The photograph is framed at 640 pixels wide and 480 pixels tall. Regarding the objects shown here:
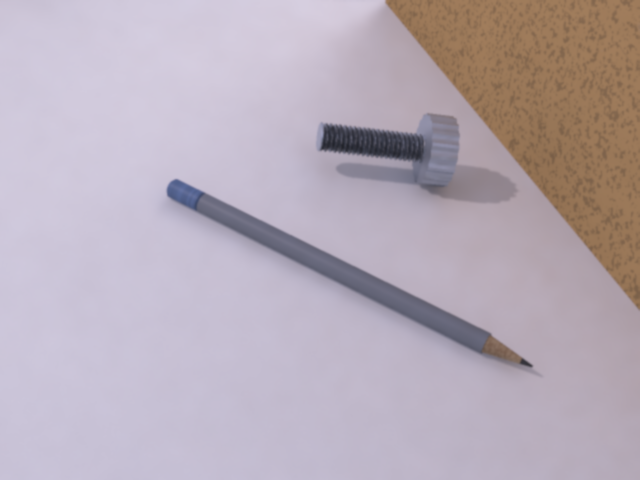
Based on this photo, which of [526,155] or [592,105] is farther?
[526,155]

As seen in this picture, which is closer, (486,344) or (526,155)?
(486,344)

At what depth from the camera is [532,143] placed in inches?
16.79

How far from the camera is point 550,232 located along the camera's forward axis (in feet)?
1.294

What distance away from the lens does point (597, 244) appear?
38.4 cm

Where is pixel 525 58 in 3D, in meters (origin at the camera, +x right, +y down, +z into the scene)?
(0.089, -0.078, 0.430)

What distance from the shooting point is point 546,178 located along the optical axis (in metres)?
0.417

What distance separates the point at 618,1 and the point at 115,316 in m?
0.215

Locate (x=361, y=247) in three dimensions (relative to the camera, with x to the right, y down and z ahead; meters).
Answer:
(0.015, 0.003, 0.362)

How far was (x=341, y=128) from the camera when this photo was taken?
0.393 meters

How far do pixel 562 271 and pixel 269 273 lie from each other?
113mm

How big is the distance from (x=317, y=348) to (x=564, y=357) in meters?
0.084

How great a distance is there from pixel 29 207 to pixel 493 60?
0.223 meters

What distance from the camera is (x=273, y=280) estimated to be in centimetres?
33.6

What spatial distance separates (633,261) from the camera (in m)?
0.363

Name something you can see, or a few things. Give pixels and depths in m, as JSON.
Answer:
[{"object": "bolt", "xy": [419, 147], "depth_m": 0.398}]

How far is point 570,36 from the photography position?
0.398m

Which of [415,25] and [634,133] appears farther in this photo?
[415,25]
